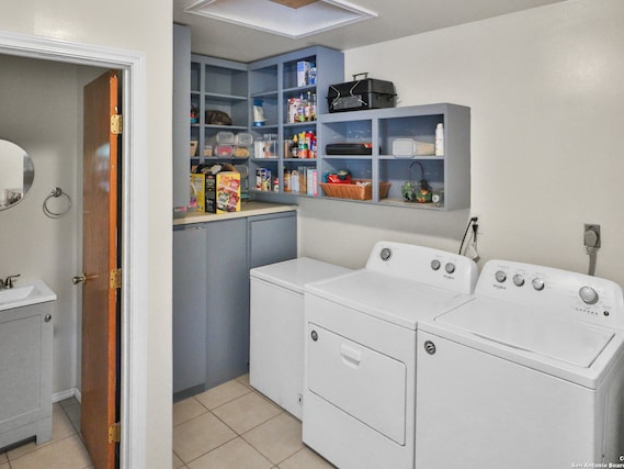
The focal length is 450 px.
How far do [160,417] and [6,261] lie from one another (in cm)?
142

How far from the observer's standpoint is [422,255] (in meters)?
2.53

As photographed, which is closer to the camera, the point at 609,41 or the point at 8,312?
the point at 609,41

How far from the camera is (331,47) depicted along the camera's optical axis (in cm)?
308

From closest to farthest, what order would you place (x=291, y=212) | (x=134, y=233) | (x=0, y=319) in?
(x=134, y=233) < (x=0, y=319) < (x=291, y=212)

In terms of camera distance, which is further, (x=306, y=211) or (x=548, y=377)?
(x=306, y=211)

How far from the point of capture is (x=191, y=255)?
2891 mm

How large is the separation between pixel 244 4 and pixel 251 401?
2459mm

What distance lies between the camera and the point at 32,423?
2529 millimetres

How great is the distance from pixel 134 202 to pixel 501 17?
2077 millimetres

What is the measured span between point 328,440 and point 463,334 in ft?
3.38

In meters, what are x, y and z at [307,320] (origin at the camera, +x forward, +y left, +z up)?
(2.43, 0.02, -0.46)

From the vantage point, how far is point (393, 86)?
287 centimetres

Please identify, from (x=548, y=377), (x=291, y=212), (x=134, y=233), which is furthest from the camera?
(x=291, y=212)

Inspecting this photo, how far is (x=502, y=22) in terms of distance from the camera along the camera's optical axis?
2.37 meters

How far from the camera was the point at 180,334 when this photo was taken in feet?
9.53

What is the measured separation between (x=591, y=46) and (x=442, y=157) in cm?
82

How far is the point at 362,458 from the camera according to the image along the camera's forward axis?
7.13 ft

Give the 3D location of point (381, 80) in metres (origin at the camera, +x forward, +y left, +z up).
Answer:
(2.83, -0.43, 0.97)

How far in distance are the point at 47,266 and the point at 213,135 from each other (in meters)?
1.57

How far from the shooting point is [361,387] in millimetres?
2145

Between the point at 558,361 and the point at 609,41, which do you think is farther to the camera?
the point at 609,41

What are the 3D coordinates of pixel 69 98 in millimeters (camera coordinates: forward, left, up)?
(2826, 1519, 852)
